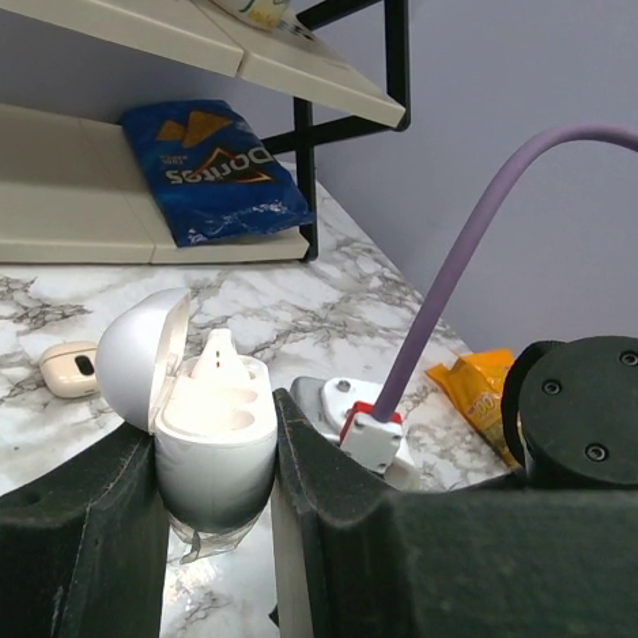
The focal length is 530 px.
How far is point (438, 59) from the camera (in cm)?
83.0
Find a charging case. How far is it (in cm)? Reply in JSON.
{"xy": [207, 408], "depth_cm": 10.7}
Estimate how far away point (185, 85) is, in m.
0.736
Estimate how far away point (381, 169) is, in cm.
92.8
